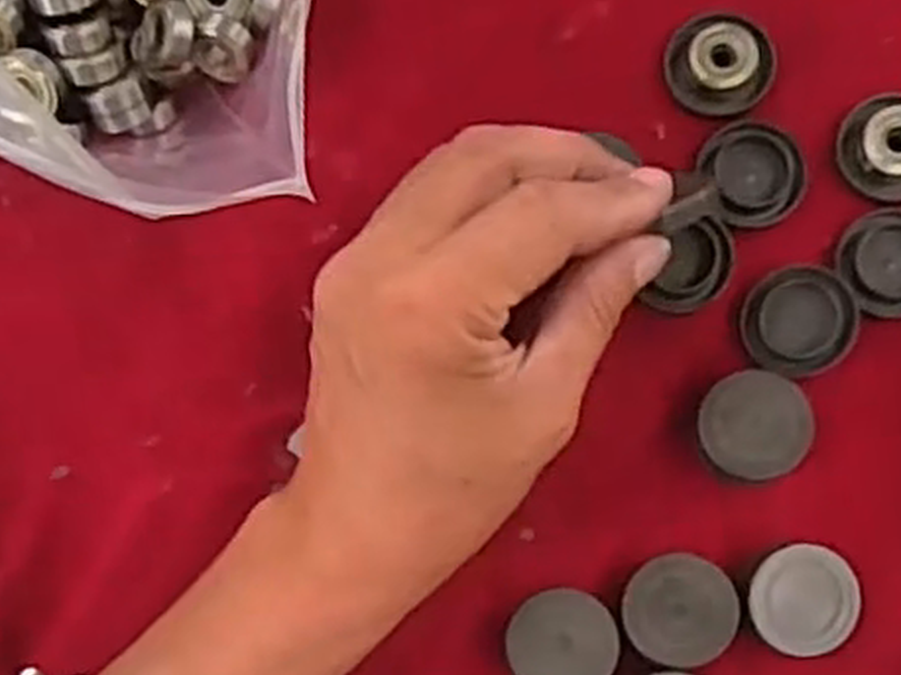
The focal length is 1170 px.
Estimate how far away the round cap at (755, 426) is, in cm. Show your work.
Edges: (695, 426), (815, 426)
Physical size ~ 3.6 cm
Size in the image = 815 - 695 = 120 px
Distance = focal length * physical size / size in the image = 1170 * 3.6 / 120 = 35.1 cm
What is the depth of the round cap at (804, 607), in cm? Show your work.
Edges: (746, 600), (863, 600)
Physical size ~ 3.5 cm
Size in the image = 863 - 746 = 117 px
Distance = focal length * physical size / size in the image = 1170 * 3.5 / 117 = 35.0 cm
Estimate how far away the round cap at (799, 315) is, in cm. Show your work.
Edges: (738, 322), (859, 322)
Physical size ~ 3.7 cm
Size in the image = 859 - 738 = 121 px
Distance = focal length * physical size / size in the image = 1170 * 3.7 / 121 = 35.8 cm
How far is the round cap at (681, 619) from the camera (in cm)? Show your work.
Edges: (619, 613), (742, 613)
Physical size ~ 3.7 cm
Size in the image = 742 - 619 = 123 px
Distance = focal length * physical size / size in the image = 1170 * 3.7 / 123 = 35.2 cm
